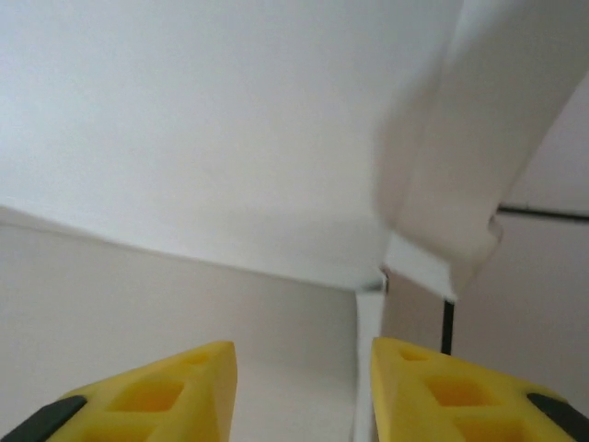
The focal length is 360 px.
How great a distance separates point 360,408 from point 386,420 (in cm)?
6.9

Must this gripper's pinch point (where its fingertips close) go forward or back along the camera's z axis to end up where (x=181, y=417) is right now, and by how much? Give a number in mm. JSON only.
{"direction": "back", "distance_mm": 35}

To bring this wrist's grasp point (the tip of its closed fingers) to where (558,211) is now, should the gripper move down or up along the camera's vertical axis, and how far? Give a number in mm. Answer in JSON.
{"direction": "up", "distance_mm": 40}

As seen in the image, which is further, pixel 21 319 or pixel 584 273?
pixel 21 319

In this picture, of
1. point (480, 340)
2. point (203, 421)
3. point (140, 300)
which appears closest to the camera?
point (203, 421)

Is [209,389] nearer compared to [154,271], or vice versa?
[209,389]

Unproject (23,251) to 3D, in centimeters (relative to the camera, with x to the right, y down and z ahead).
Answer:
(-13.2, 1.3, 17.5)

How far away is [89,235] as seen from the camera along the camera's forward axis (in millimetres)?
169

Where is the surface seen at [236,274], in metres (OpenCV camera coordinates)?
(-0.025, 0.022, 0.159)

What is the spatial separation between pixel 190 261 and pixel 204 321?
0.028m

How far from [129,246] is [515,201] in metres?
0.172

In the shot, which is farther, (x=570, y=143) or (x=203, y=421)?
(x=570, y=143)

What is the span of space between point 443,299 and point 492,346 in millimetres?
25

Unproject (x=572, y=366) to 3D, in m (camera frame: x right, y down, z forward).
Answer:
(0.105, 0.053, 0.135)

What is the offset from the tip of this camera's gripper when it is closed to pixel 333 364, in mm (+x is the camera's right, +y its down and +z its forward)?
(14, 22, 53)

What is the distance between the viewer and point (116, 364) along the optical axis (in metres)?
0.157

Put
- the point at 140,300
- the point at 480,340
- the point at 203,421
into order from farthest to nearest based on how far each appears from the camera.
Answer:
the point at 140,300
the point at 480,340
the point at 203,421

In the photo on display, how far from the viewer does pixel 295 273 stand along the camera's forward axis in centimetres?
15.1

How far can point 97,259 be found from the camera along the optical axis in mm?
169

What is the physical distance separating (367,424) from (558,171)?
131mm

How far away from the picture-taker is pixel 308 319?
5.95 inches

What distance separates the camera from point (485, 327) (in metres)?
0.142

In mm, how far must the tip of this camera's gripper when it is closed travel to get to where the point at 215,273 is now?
78

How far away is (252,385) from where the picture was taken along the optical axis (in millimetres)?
148

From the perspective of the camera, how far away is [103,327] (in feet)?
0.529

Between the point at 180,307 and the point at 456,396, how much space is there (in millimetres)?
120

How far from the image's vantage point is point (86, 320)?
16.3 cm
